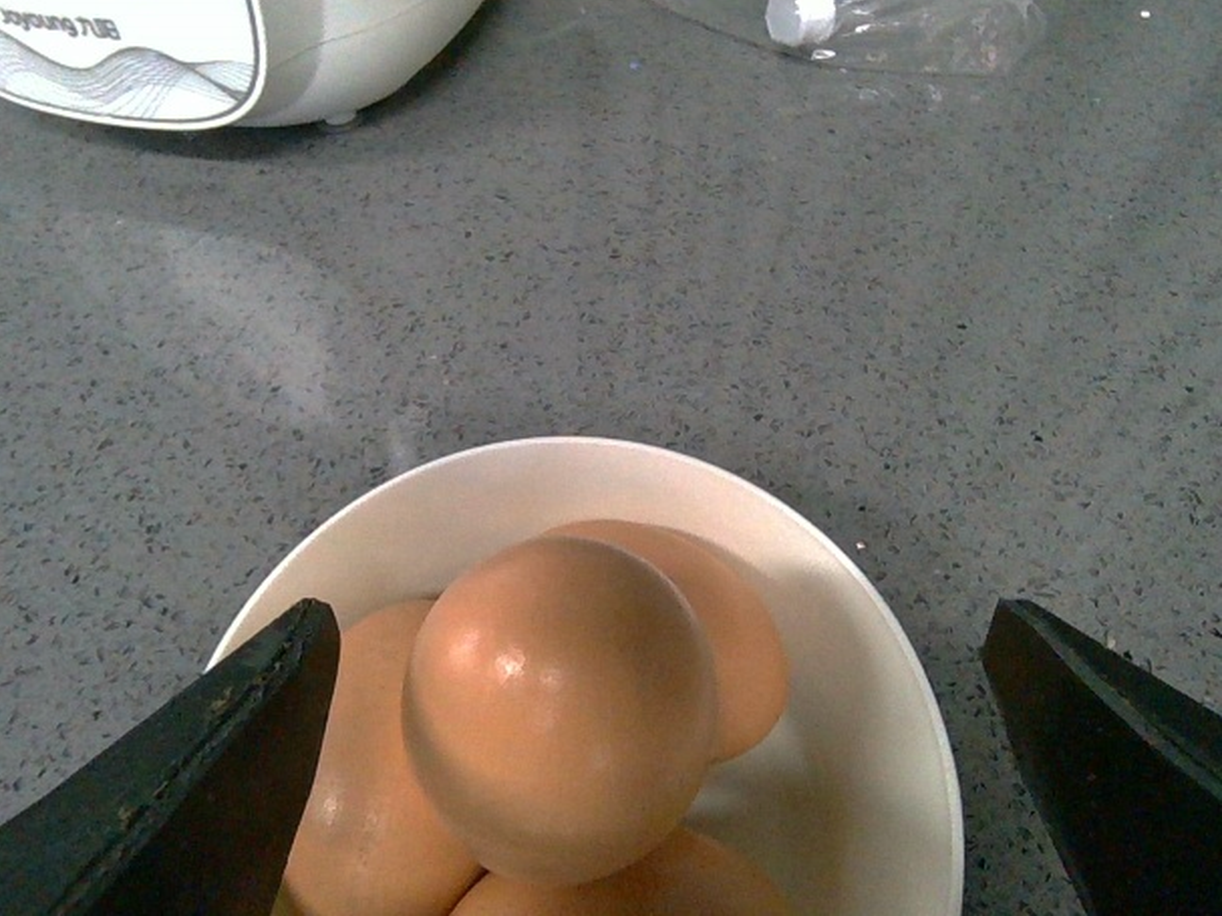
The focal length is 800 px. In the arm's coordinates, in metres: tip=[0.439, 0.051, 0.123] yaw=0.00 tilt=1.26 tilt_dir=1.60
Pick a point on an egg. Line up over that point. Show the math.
Egg: pixel (556, 695)
Spot straight below the gripper: (642, 622)
Offset right in the image ~ -0.010 m
Offset up in the image ~ -0.013 m
Image right, in the arm's axes = (cos(yaw), sin(yaw)) = (cos(0.00), sin(0.00)) = (1.000, 0.000)
Image up, in the arm's axes = (-sin(yaw), cos(yaw)) = (0.000, 1.000)
Move = offset right * image right + offset up * image up = -0.010 * (1.000, 0.000) + (-0.013) * (0.000, 1.000) = (-0.010, -0.013) m
New position = tip + move = (0.439, 0.051) + (-0.010, -0.013) = (0.429, 0.038) m
Distance to move = sqrt((-0.010)**2 + (-0.013)**2) = 0.016 m
Lined up before the move (within 0.02 m)? 0.016 < 0.02, so yes
